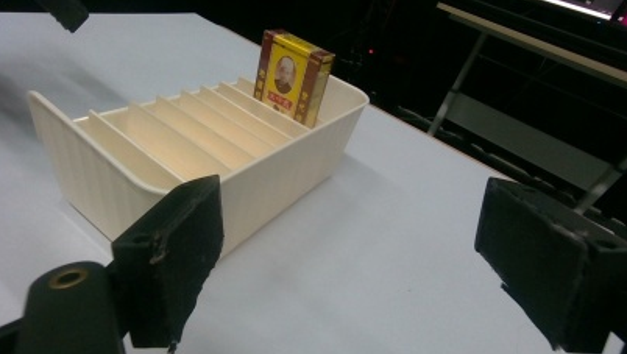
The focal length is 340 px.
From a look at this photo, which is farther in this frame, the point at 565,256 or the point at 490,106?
the point at 490,106

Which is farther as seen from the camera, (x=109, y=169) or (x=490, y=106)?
(x=490, y=106)

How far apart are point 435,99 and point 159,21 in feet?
5.593

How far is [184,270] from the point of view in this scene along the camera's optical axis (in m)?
0.072

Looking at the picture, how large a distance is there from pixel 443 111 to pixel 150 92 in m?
1.595

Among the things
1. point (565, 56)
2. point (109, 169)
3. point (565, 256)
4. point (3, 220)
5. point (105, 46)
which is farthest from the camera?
point (565, 56)

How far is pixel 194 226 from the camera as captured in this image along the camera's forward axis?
7.5 centimetres

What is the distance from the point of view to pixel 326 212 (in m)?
0.317

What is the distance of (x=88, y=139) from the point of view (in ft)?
0.550

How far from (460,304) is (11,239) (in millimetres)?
322

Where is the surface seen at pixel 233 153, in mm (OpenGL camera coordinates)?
(-65, 19, -276)

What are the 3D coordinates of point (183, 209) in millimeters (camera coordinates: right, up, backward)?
(-28, -7, -74)

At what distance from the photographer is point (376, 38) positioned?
6.605ft

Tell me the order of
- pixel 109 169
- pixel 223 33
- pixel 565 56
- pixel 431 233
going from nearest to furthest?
1. pixel 109 169
2. pixel 431 233
3. pixel 223 33
4. pixel 565 56

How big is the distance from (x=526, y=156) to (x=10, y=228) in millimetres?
1949

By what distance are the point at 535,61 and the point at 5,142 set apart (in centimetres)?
193.6

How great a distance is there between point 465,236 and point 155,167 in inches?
11.61

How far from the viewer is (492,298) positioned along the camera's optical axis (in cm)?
28.6

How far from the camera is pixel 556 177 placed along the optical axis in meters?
1.848

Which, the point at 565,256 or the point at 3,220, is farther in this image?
the point at 3,220

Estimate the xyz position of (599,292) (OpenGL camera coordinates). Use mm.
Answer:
(51, -21, -60)

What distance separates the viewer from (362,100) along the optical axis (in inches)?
12.62

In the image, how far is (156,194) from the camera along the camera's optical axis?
0.501 feet
